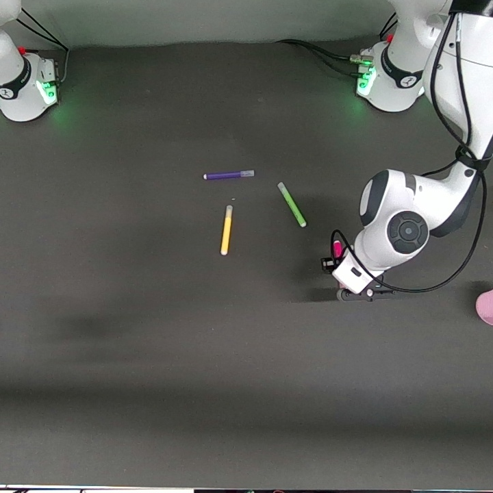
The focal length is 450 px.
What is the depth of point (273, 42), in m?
1.33
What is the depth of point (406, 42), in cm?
103.3
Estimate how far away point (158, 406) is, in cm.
98.9
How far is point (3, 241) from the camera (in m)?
1.14
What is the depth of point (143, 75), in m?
1.30
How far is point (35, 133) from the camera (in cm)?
125.3
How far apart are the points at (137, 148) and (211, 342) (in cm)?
56.1
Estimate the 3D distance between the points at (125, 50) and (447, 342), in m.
1.17
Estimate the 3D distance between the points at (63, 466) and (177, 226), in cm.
60.1
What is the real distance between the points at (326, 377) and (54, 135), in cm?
94.4
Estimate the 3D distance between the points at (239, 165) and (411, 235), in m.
0.56
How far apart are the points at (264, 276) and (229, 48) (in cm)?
70.0
